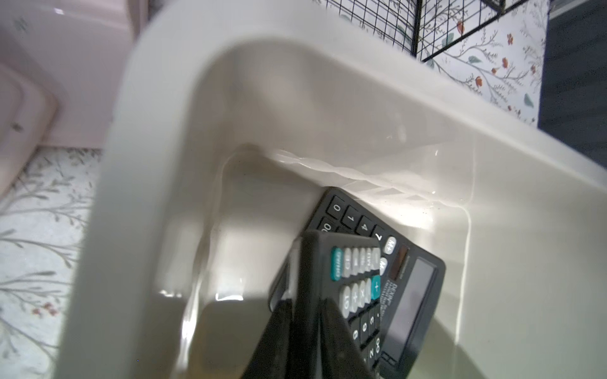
Relative to point [265, 198], how far back does point [526, 102] sit, in centimetres?
16.1 centimetres
how far away is point [476, 357] from the camera in this shot
(in centimetres)
20.5 centimetres
Which of these two is further from the camera: point [498, 58], point [94, 88]?
Point [498, 58]
How far does point [423, 316] lie from the point of view of this shot, in centimetres?
19.3 centimetres
Work out how far point [383, 359] is from the camera's viewpoint. (in centimetres)
18.4 centimetres
Please give distance of point [383, 359] from point [526, 102]. (in centimetres)
43.9 centimetres
